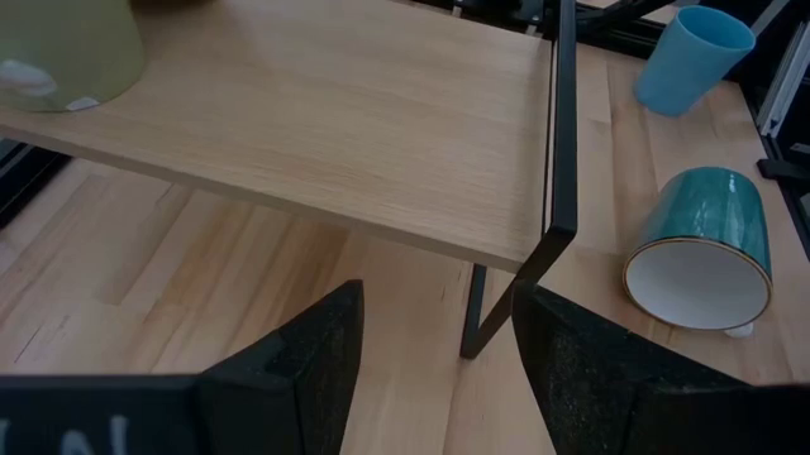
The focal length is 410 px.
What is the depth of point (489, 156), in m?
0.230
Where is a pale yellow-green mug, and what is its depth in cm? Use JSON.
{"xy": [71, 49], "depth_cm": 18.8}
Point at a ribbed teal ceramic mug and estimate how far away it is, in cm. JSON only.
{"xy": [699, 263], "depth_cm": 30.7}
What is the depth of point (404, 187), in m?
0.210
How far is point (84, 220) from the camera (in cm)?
33.7
